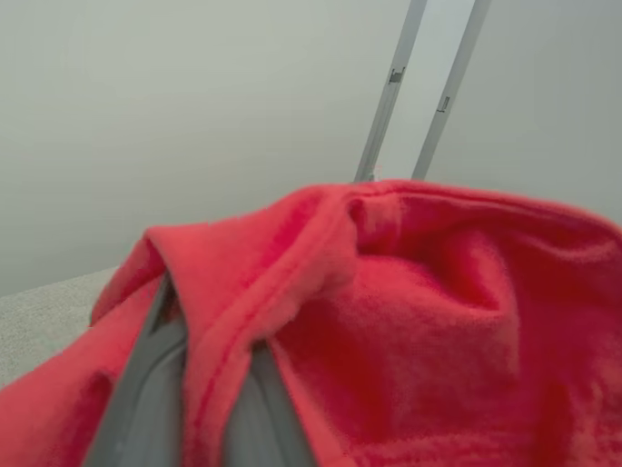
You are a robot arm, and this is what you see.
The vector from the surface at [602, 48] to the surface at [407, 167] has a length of 16.4 inches.
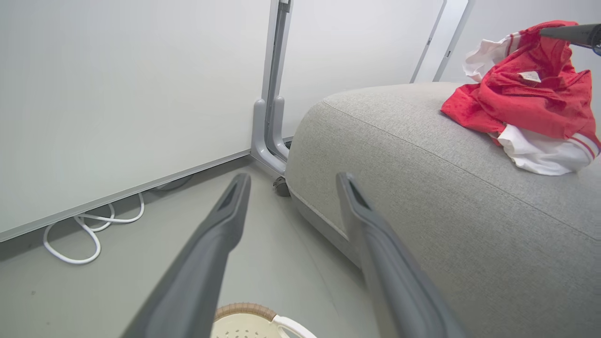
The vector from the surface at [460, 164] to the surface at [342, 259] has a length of 13.8 inches.
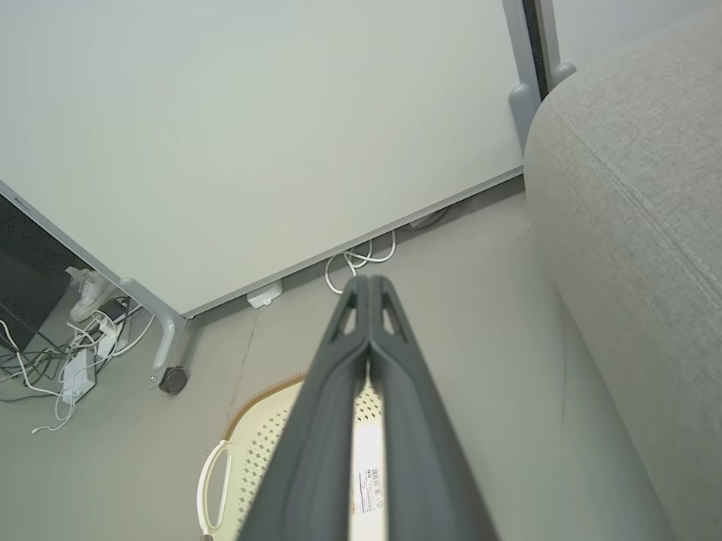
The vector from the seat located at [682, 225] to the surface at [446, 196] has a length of 22.9 inches.
